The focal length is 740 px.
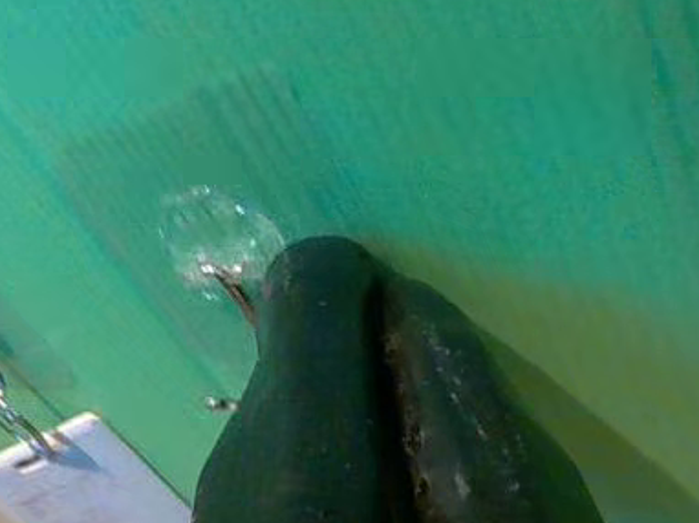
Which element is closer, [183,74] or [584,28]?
[584,28]

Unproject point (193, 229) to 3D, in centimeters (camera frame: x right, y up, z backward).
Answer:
(-2.4, 0.5, -11.4)

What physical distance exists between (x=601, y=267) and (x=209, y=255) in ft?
0.195

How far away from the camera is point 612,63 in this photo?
69mm

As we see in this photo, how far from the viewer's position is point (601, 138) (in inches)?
2.95

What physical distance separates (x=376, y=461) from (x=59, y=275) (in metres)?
0.102

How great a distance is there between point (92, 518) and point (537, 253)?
0.171 meters

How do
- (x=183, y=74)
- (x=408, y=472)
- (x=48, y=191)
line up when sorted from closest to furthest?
(x=408, y=472) → (x=183, y=74) → (x=48, y=191)

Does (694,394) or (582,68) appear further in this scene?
(694,394)

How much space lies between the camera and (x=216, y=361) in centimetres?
14.2

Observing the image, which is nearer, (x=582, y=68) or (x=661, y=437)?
(x=582, y=68)

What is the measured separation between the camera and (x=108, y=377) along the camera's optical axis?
0.171m

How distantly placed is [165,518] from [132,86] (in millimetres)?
150

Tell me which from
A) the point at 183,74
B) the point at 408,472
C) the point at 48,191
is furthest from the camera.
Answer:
the point at 48,191

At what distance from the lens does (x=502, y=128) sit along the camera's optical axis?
0.260 feet

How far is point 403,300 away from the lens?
91mm

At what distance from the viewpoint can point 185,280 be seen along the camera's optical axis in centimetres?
12.5

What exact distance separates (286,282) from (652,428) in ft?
0.173

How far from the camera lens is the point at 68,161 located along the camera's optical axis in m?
0.115

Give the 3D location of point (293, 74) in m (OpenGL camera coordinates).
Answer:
(-0.006, 0.022, -0.085)

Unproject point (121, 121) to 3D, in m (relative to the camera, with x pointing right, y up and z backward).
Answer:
(-0.032, 0.020, -0.102)

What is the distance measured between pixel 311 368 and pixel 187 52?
4.2 centimetres

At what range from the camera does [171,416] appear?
171 millimetres
